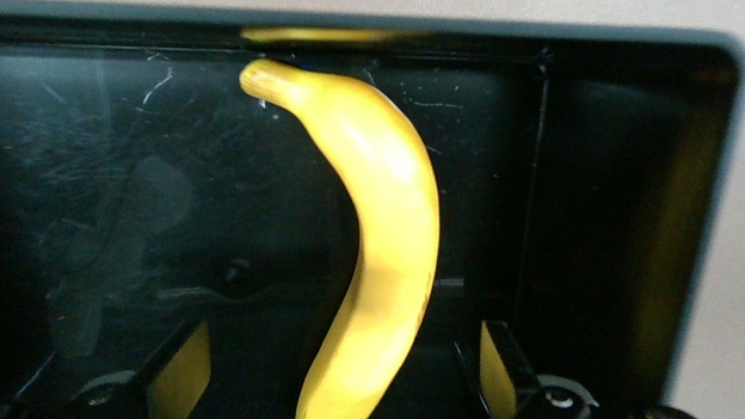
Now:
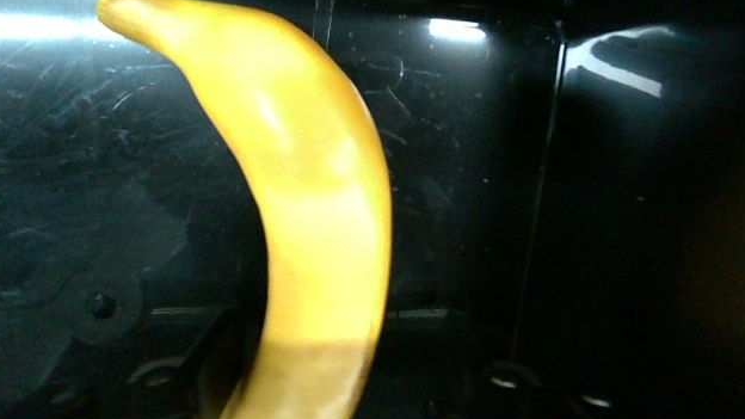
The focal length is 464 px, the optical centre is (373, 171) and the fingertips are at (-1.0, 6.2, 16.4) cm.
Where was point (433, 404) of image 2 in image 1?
[457, 344]
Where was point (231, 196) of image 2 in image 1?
[324, 197]
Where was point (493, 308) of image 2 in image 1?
[503, 265]
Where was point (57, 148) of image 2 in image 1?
[209, 170]
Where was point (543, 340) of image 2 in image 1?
[538, 285]
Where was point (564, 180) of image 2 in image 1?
[549, 176]
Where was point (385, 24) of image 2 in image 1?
[425, 75]
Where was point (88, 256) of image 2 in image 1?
[229, 240]
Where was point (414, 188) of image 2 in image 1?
[448, 183]
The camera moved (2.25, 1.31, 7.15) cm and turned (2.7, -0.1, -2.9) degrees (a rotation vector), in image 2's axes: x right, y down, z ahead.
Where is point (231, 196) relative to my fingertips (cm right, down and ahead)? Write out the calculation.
Match in image 1: (324, 197)
Lens distortion: small
Without the rotation = (324, 197) rotated by (-2.7, 0.1, 2.9) degrees = (323, 216)
Disparity in x = 323 − 231 = 92 px
Pixels from centre = 323 − 373 = -50 px
Depth = (focal length × move right − pixels from centre × move ahead) ÷ disparity = (464 × 2.25 − (-50) × 7.15) ÷ 92 = (1044 − (-357.5)) ÷ 92 = 1401.5 ÷ 92 = 15.2 cm
Right of the camera = (x − centre x) × depth ÷ focal length = (231 − 373) × 15.2 ÷ 464 = -4.7 cm
Down from the camera = (y − centre y) × depth ÷ focal length = (196 − 171) × 15.2 ÷ 464 = 0.8 cm
Offset = (right, down, depth) − fingertips = (-4.7, 0.8, 15.2) − (-1.0, 6.2, 16.4) = (-3.7, -5.4, -1.2) cm
Is that point where the fingertips would close? no
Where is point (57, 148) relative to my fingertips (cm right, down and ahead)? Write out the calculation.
Match in image 1: (209, 170)
Lens distortion: small
Without the rotation = (209, 170) rotated by (-2.7, 0.1, 2.9) degrees = (210, 184)
Disparity in x = 210 − 57 = 153 px
Pixels from centre = 210 − 373 = -163 px
Depth = (focal length × move right − pixels from centre × move ahead) ÷ disparity = (464 × 2.25 − (-163) × 7.15) ÷ 153 = (1044 − (-1165.45)) ÷ 153 = 2209.45 ÷ 153 = 14.4 cm
Right of the camera = (x − centre x) × depth ÷ focal length = (57 − 373) × 14.4 ÷ 464 = -9.8 cm
Down from the camera = (y − centre y) × depth ÷ focal length = (148 − 171) × 14.4 ÷ 464 = -0.7 cm
Offset = (right, down, depth) − fingertips = (-9.8, -0.7, 14.4) − (-1.0, 6.2, 16.4) = (-8.8, -6.9, -2.0) cm
Is that point where the fingertips would close? no
